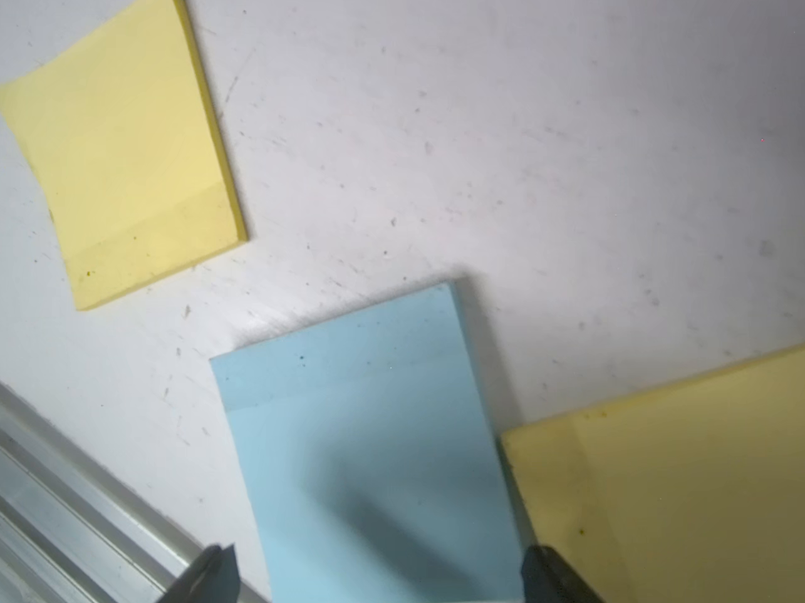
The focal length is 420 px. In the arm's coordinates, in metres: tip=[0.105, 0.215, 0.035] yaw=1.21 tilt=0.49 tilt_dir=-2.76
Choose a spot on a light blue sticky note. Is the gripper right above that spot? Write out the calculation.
Light blue sticky note: at (364, 452)
Spot straight below the gripper: (399, 518)
Offset right in the picture ≈ -0.010 m
Offset up in the picture ≈ 0.017 m
Picture right, in the arm's axes = (cos(yaw), sin(yaw)) = (cos(1.21), sin(1.21)) = (0.353, 0.936)
Picture up, in the arm's axes = (-sin(yaw), cos(yaw)) = (-0.936, 0.353)
Move = offset right × picture right + offset up × picture up = -0.010 × (0.353, 0.936) + 0.017 × (-0.936, 0.353) = (-0.019, -0.003) m
Goal = tip + move = (0.105, 0.215) + (-0.019, -0.003) = (0.086, 0.212) m
Distance to move = √((-0.019)² + (-0.003)²) = 0.019 m
Lined up (within 0.02 m)? 0.019 < 0.02, so yes
